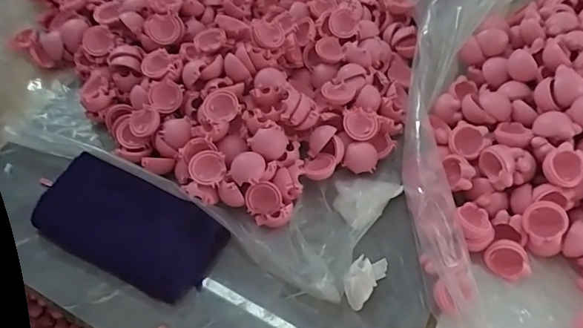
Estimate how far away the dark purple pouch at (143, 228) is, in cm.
38.4
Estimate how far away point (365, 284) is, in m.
0.345
